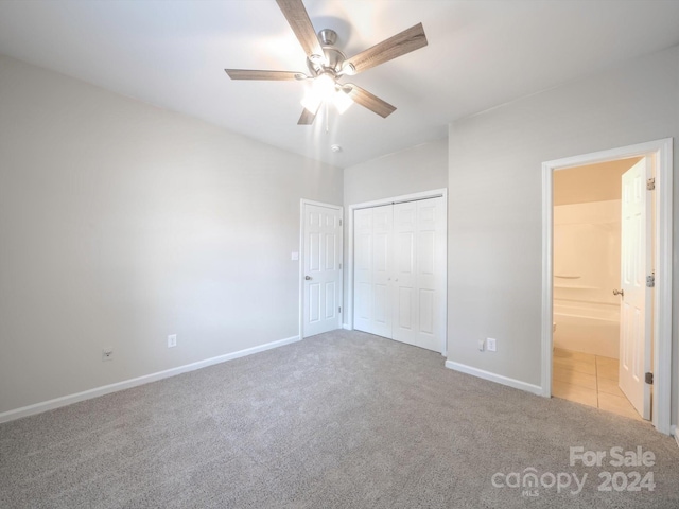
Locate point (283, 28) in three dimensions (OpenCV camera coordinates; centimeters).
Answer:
(-35, -144, 163)

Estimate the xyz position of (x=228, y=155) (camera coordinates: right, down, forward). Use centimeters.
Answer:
(-131, -118, 304)

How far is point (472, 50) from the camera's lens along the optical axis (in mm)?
1804

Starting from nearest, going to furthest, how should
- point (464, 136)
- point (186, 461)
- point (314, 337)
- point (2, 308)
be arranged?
point (186, 461), point (2, 308), point (464, 136), point (314, 337)

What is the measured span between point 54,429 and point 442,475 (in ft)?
8.58

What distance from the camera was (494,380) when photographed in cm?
252

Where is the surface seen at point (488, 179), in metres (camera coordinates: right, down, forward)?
(1.49, -0.75, 2.58)

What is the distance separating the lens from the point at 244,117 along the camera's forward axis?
8.96ft

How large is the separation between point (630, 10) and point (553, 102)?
2.43 feet

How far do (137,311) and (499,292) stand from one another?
3.48 metres

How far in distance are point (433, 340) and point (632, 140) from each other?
263cm

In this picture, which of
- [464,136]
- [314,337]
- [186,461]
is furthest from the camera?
[314,337]

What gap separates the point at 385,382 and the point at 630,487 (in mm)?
1593

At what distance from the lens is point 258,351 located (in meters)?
3.28

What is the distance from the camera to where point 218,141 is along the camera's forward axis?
2.96 metres

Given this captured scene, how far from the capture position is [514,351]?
2.41m

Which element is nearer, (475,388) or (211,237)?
(475,388)

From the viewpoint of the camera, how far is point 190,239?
2771 mm

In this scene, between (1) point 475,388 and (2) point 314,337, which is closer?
(1) point 475,388

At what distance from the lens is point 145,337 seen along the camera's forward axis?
2.49m

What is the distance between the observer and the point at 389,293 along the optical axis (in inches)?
151

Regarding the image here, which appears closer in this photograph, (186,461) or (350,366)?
(186,461)

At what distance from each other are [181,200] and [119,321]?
1.28 meters
